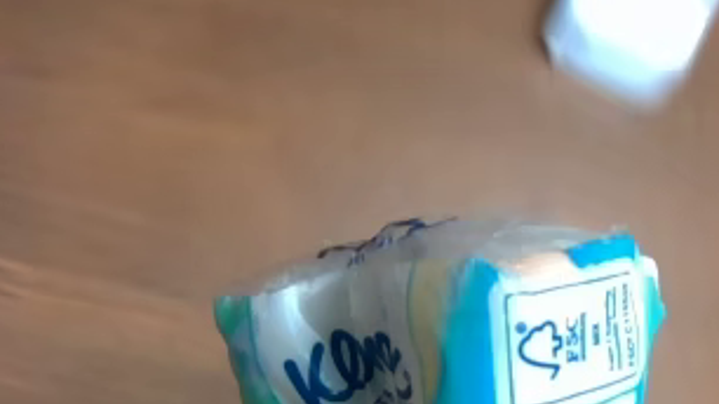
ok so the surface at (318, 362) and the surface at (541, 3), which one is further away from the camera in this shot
The surface at (541, 3) is the more distant one.
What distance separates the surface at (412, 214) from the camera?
51.7 cm.
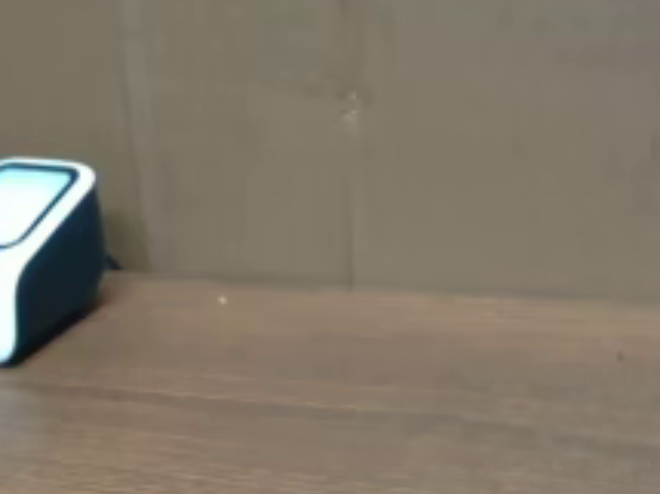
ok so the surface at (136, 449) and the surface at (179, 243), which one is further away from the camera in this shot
The surface at (179, 243) is the more distant one.
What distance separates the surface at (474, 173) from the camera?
61.5 cm.
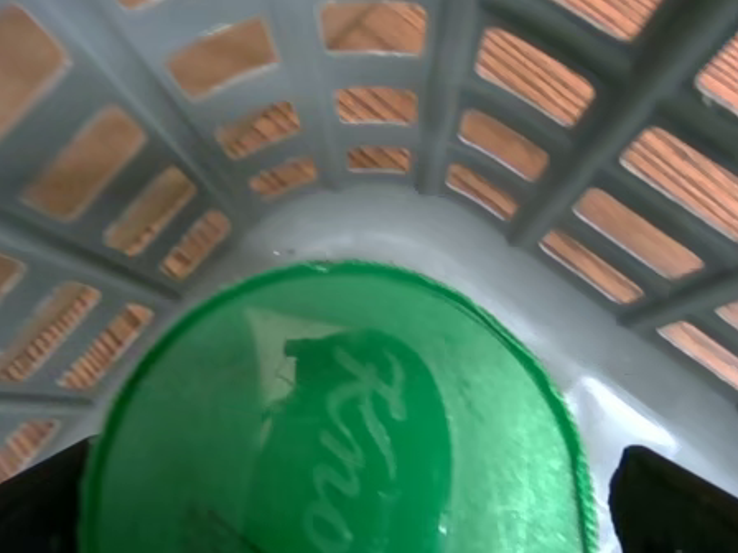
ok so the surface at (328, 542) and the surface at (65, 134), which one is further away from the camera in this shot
The surface at (65, 134) is the more distant one.
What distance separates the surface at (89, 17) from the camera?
7.8 cm.
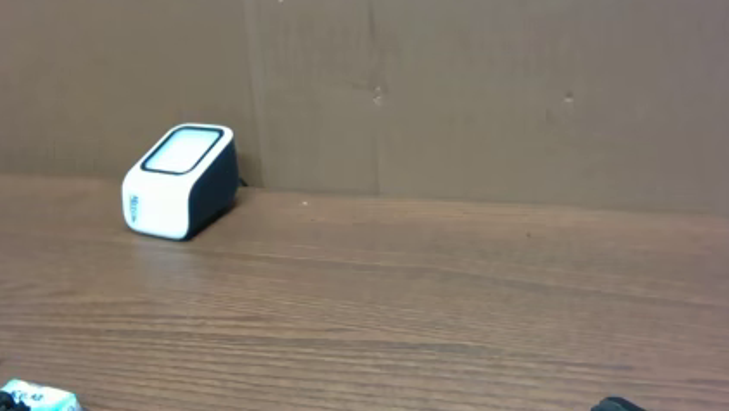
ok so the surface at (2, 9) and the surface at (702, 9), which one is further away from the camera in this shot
The surface at (2, 9) is the more distant one.
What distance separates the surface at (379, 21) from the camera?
58.3 cm.
